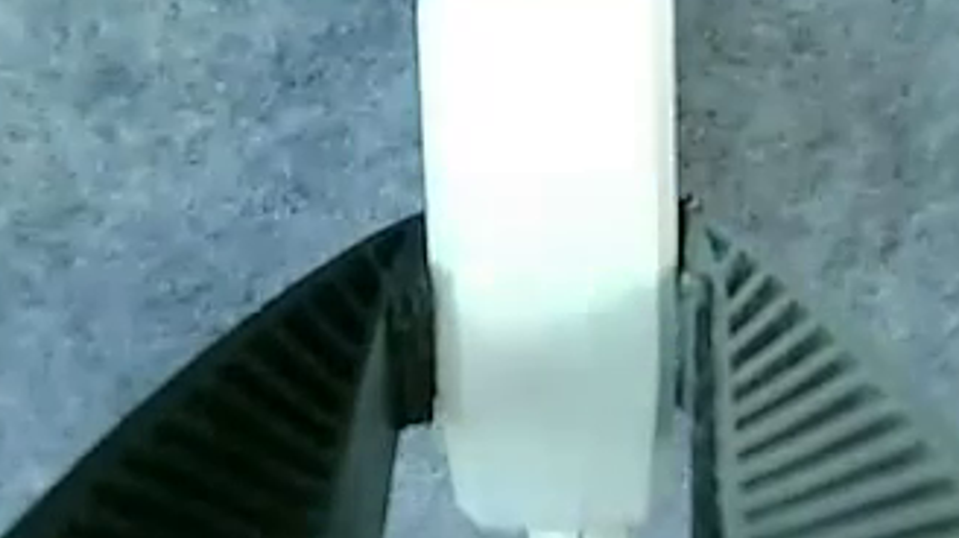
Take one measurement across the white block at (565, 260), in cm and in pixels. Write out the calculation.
Real span ≈ 2.2 cm
Endpoints: (431, 263), (674, 258)
Span in the image = sqrt((674 - 431)^2 + (263 - 258)^2) = 243 px
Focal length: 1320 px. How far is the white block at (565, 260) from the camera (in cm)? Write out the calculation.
Depth = focal length * real span / span in the image = 1320 * 2.2 / 243 = 12.0 cm
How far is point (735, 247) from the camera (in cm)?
12.0
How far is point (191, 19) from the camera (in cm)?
13.3
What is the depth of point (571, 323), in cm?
12.0
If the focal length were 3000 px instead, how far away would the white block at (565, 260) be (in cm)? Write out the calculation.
Depth = focal length * real span / span in the image = 3000 * 2.2 / 243 = 27.2 cm
